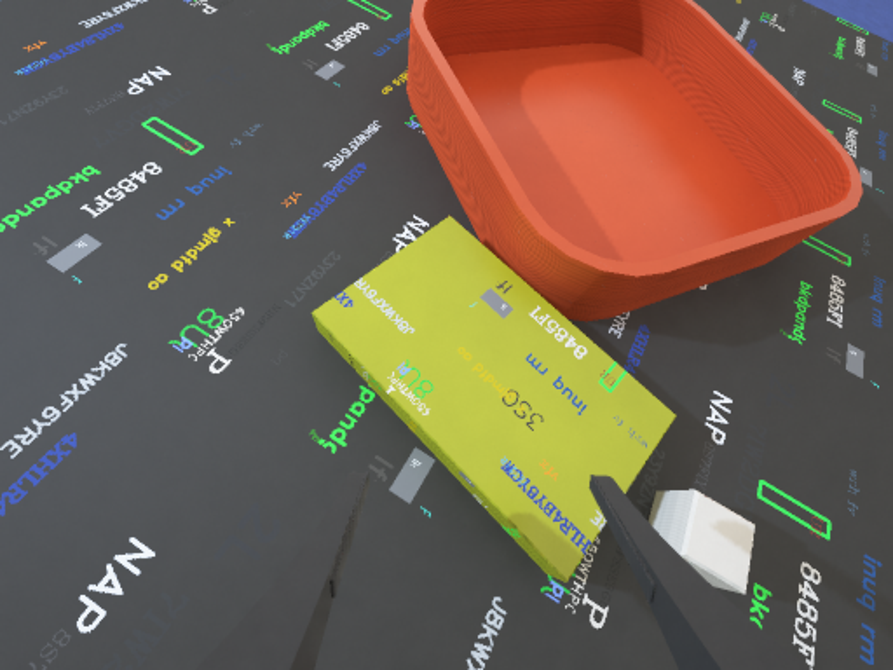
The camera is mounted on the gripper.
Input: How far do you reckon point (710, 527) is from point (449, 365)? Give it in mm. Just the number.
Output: 126
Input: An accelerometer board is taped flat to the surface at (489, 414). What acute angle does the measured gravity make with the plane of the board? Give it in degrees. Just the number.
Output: 90
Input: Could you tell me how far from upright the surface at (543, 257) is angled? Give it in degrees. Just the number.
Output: 0
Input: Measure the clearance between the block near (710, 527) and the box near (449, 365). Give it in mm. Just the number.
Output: 19
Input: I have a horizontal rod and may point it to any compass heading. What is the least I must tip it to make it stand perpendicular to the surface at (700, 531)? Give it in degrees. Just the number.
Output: 89
